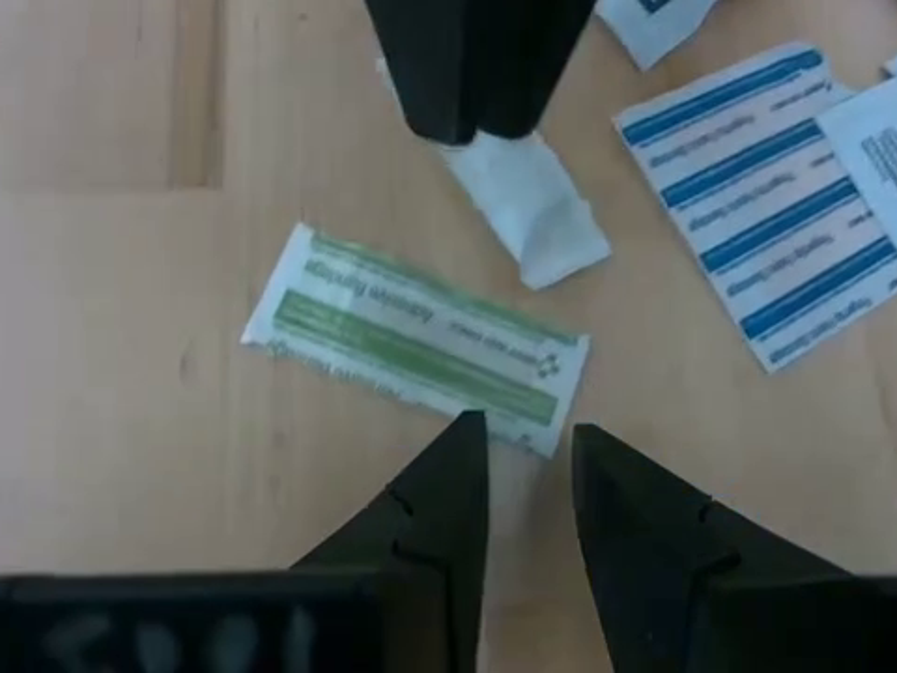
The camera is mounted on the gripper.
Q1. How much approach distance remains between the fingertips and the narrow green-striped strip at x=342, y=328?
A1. 9 mm.

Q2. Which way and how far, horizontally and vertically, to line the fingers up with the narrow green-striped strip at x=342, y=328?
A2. 35 mm to the left, then 20 mm up.

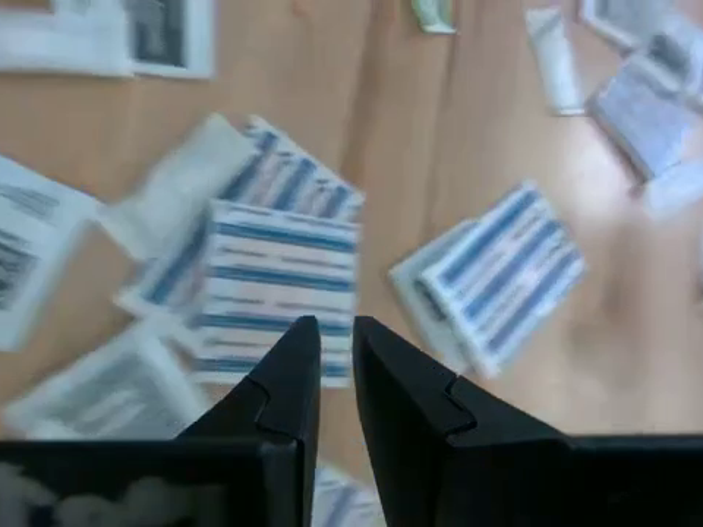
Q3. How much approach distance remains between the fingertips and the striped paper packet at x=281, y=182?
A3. 91 mm.

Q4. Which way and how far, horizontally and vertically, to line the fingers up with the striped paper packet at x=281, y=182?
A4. 19 mm to the left, then 19 mm up.

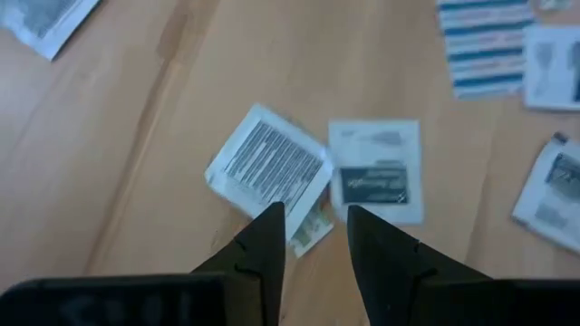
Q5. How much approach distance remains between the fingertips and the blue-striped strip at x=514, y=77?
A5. 81 mm.

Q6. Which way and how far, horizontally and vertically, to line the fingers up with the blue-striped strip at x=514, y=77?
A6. 119 mm to the right, then 46 mm up.

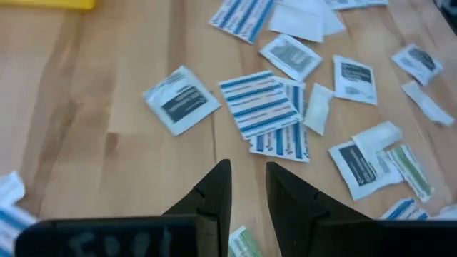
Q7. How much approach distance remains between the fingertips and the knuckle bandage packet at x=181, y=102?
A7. 104 mm.

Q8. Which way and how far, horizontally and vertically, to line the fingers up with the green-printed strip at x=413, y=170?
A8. 162 mm to the right, then 54 mm down.

